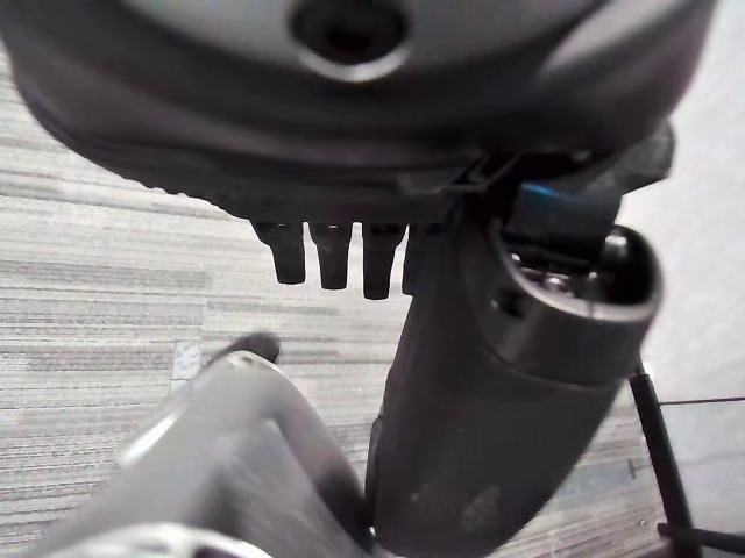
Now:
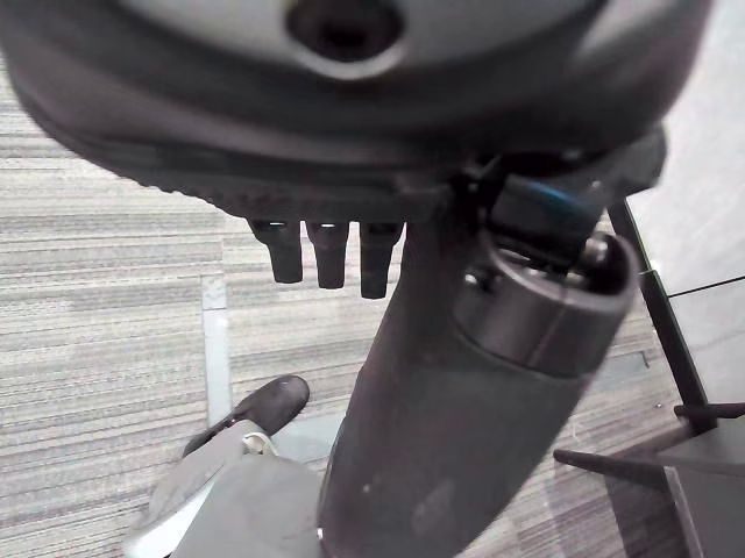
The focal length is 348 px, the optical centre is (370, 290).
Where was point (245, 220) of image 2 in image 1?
moved
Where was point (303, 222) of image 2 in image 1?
on the gripper
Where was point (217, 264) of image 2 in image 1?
moved
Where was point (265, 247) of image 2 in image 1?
moved
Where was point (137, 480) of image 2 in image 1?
out of view
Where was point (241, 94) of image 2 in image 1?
on the gripper
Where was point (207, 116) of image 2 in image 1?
on the gripper
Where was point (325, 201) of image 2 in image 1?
on the gripper
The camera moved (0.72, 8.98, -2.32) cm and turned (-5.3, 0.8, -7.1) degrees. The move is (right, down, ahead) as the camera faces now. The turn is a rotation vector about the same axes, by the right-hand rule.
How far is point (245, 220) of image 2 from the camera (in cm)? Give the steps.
In image 1: it moved, so can't triangulate
Depth by eye: about 5.8 cm
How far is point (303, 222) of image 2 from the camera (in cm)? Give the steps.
In image 1: it moves with the camera, so can't triangulate
Depth by eye: about 6.8 cm
